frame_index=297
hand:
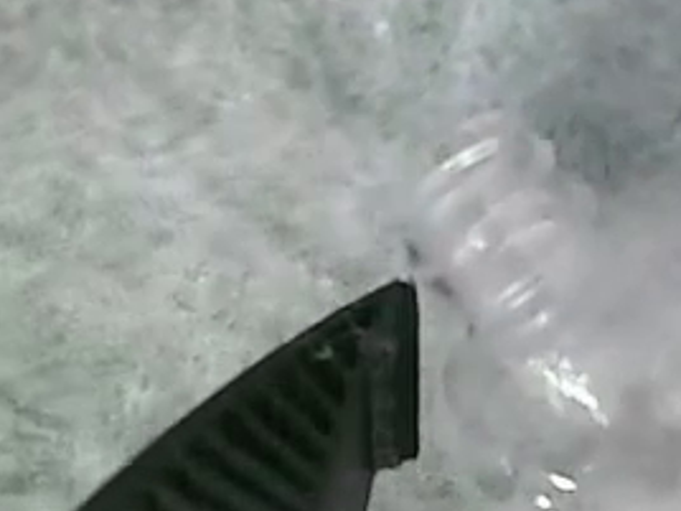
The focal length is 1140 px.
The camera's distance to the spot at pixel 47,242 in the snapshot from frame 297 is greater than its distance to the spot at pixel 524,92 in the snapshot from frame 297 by 2.8 cm.
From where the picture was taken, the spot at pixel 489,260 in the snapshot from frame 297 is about 14.6 cm away.
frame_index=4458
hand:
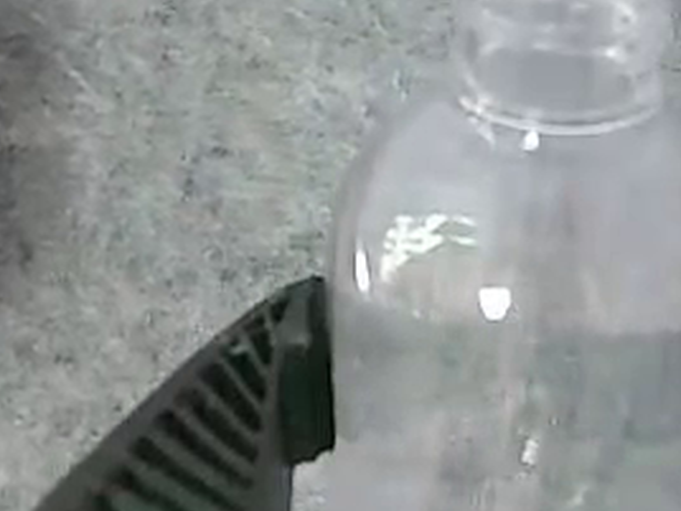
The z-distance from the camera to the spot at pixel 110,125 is 25.8 cm.
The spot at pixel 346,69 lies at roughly 25.3 cm from the camera.
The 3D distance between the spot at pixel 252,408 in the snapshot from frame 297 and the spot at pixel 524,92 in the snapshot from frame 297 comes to 4.8 cm.
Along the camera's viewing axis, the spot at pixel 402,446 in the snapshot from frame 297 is 12.3 cm out.
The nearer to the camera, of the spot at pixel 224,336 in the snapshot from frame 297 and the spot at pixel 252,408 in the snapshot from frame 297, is the spot at pixel 252,408 in the snapshot from frame 297.
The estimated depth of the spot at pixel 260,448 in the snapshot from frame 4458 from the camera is 11.2 cm.
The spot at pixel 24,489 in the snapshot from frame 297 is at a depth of 18.7 cm.
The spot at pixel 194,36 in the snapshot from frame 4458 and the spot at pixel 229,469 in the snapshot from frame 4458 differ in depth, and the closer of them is the spot at pixel 229,469 in the snapshot from frame 4458.
